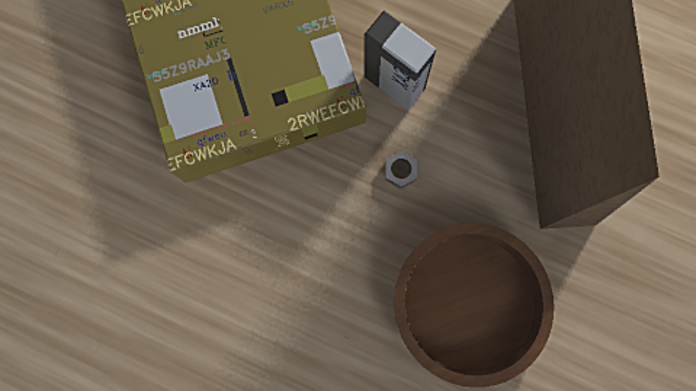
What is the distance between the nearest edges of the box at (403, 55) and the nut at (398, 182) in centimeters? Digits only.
1.9
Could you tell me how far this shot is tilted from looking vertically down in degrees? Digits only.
8
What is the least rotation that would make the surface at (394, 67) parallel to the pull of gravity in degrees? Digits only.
0
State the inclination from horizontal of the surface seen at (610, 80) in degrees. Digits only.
90
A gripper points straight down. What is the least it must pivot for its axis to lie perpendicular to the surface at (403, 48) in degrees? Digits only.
1
